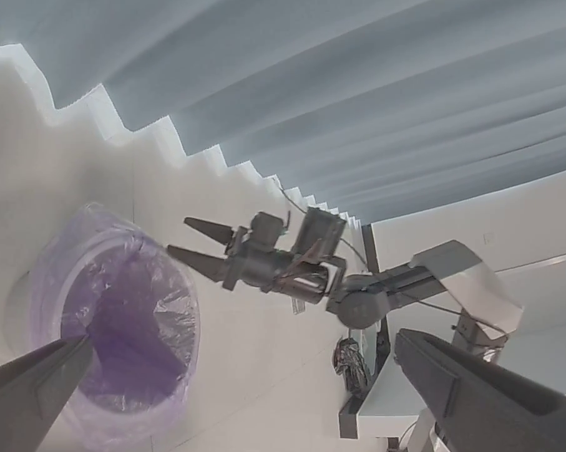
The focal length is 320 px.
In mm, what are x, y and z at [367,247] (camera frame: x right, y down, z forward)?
(731, 189, 2785)

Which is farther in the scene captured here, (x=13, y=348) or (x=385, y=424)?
(x=385, y=424)

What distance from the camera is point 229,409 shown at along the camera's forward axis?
0.839 metres

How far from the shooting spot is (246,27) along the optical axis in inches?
18.30

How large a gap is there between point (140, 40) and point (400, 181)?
4.654 ft

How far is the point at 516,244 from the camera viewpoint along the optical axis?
2292 millimetres

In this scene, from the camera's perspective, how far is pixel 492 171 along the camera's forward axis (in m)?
1.653

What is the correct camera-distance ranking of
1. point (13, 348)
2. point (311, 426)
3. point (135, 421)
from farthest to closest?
1. point (311, 426)
2. point (13, 348)
3. point (135, 421)

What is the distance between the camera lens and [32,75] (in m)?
0.462

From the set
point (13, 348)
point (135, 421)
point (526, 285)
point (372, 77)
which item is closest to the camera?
point (135, 421)

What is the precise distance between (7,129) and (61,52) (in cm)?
17.0

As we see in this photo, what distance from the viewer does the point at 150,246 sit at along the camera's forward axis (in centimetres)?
40.4

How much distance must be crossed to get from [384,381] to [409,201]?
1.132 metres

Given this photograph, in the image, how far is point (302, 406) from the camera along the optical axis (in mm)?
1223

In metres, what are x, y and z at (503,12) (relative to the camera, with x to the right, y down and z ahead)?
(0.439, -0.385, 0.476)

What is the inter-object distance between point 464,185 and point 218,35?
1890 millimetres

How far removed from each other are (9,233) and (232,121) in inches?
21.14

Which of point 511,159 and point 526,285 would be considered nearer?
point 511,159

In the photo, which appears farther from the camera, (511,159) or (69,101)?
(511,159)

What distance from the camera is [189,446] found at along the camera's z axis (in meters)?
0.675

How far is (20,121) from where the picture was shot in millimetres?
442

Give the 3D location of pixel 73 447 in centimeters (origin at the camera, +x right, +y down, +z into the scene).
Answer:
(-34.3, 40.5, 43.6)

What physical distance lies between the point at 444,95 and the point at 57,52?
86.4 cm
